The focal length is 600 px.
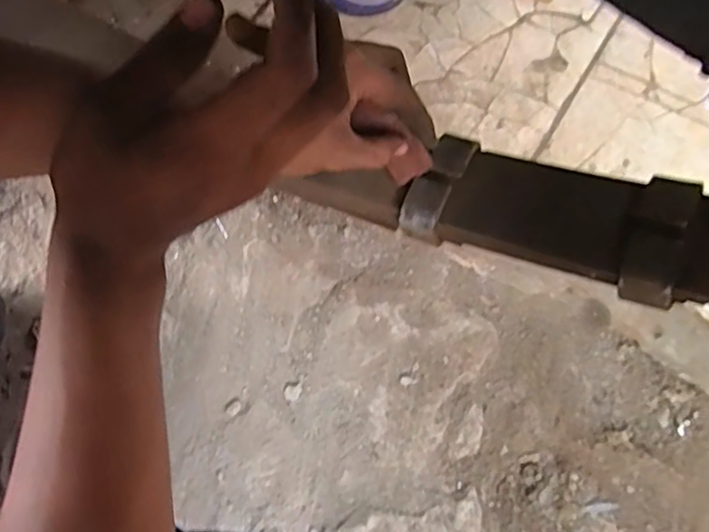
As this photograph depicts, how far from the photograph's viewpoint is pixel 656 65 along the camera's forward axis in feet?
2.612

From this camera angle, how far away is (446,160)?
0.410 meters

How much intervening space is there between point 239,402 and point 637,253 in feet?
1.402

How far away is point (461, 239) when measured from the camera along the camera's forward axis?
40.8 centimetres

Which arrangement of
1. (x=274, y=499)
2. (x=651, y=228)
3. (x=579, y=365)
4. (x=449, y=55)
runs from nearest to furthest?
(x=651, y=228) → (x=274, y=499) → (x=579, y=365) → (x=449, y=55)

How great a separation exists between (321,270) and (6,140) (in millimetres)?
421

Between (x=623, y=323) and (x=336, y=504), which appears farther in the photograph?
(x=623, y=323)

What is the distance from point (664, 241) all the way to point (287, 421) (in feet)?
1.351

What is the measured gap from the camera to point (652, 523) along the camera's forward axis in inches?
26.47

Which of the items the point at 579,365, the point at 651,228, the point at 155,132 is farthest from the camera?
the point at 579,365

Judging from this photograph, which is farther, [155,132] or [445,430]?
[445,430]

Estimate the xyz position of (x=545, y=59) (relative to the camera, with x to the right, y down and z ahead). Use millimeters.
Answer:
(239, -264, 787)

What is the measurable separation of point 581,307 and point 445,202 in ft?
1.192

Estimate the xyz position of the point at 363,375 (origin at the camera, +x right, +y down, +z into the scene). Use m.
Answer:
(0.007, 0.114, 0.648)

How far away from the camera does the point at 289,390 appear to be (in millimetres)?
645

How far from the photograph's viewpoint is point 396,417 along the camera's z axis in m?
0.647

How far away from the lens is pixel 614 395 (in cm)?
69.7

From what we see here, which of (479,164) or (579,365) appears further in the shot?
(579,365)

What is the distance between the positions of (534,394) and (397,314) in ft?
0.552

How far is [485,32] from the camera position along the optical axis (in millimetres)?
786

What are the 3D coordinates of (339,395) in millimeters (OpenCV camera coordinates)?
(-19, 135, 646)

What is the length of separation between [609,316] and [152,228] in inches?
22.71

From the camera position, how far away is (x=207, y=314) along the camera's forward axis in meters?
0.657
